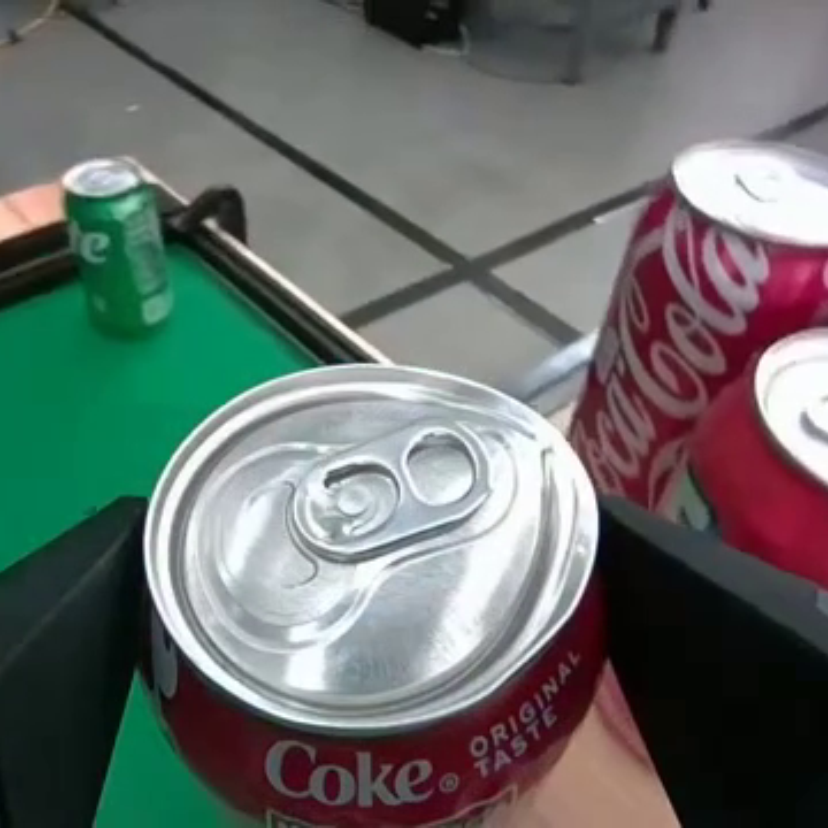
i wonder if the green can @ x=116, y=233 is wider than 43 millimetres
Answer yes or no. yes
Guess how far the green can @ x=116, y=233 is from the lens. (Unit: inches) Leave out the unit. 20.6
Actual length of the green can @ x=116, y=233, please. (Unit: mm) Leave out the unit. 129
